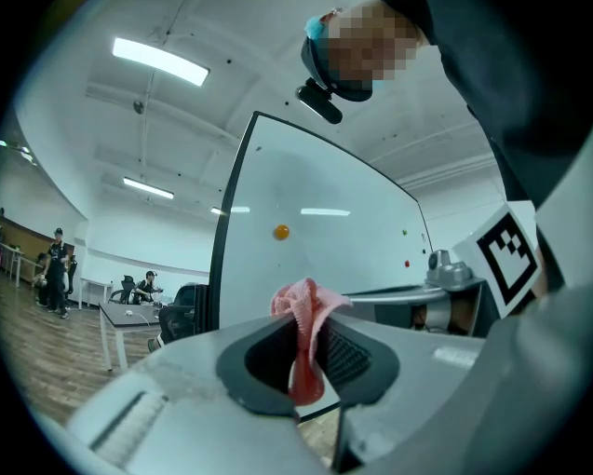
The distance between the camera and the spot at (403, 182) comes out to 204.9 cm.
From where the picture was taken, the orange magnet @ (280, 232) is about 31.1 cm away.
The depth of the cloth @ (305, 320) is 8.8 cm.
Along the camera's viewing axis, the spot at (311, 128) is 213.9 cm out.
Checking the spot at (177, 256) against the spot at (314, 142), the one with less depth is the spot at (314, 142).
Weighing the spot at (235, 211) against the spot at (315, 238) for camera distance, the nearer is the spot at (235, 211).
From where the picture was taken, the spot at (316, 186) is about 40.8 cm away.
